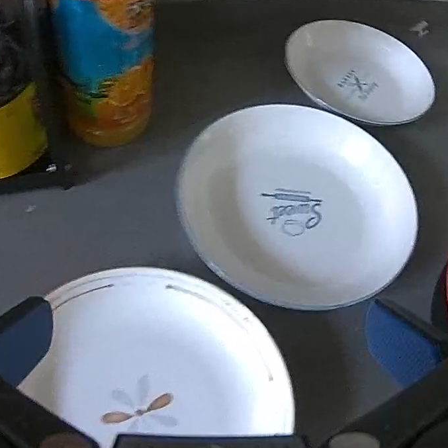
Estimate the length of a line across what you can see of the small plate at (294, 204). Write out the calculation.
Real span ≈ 20.1 cm
Edge pixels: (180, 168), (413, 246)
Span in pixels = √((413 − 180)² + (246 − 168)²) = 246 px
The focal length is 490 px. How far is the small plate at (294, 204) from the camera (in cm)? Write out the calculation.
Distance = focal length × real span / span in pixels = 490 × 20.1 / 246 = 40.0 cm
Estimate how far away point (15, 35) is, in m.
0.321
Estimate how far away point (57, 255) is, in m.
0.381
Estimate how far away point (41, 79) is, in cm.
31.9
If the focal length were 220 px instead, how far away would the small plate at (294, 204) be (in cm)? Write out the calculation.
Distance = focal length × real span / span in pixels = 220 × 20.1 / 246 = 18.0 cm
